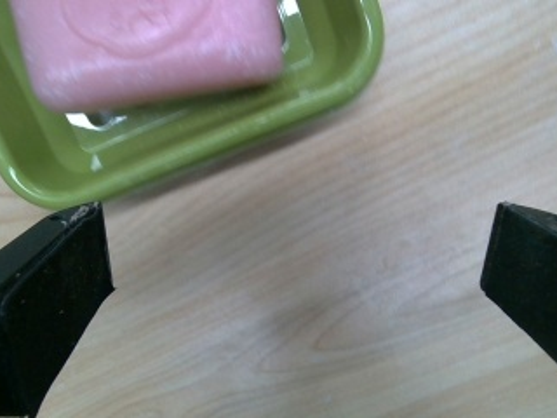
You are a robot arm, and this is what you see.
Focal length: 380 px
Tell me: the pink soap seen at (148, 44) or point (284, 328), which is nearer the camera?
The nearer one is the pink soap seen at (148, 44).

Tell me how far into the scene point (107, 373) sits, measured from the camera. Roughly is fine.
Approximately 17 cm.

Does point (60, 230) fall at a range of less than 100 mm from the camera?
yes

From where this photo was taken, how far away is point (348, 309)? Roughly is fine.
I'd say 17 cm.

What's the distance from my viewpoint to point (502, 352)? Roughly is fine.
Looks like 18 cm.

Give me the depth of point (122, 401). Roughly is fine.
That's 18 cm.

